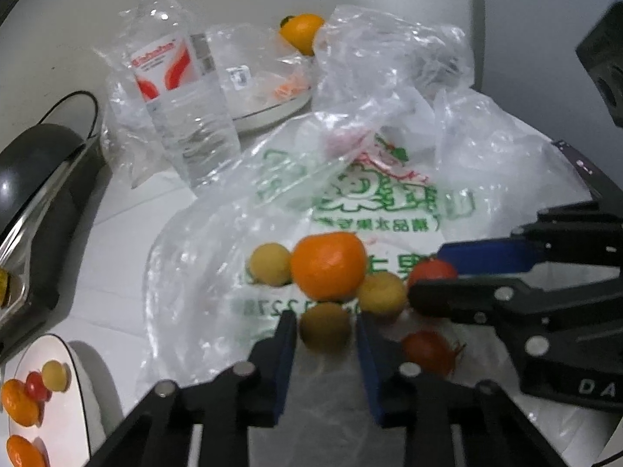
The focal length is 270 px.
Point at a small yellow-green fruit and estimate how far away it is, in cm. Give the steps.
Pixel: (269, 262)
Opposite edges: (269, 243), (269, 285)
Span in the image = 285 - 243 = 42 px
Actual span ≈ 2.4 cm
Depth = focal length * actual span / span in the image = 270 * 2.4 / 42 = 15.4 cm
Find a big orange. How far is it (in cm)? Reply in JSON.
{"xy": [327, 264], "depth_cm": 12.2}
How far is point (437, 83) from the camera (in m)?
0.180
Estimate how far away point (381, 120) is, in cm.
15.8
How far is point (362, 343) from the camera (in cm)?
10.3
